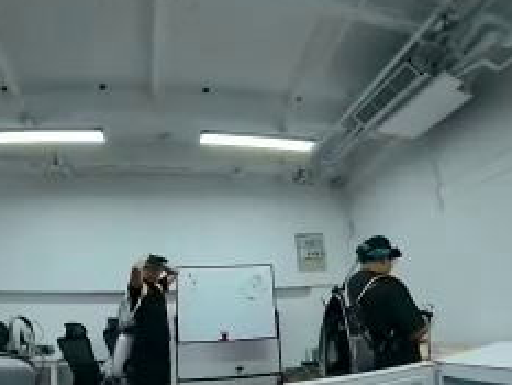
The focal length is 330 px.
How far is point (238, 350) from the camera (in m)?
4.224
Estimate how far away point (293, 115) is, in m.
3.649
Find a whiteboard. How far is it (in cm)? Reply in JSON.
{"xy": [227, 302], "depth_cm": 392.3}
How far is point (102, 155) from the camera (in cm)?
400.9
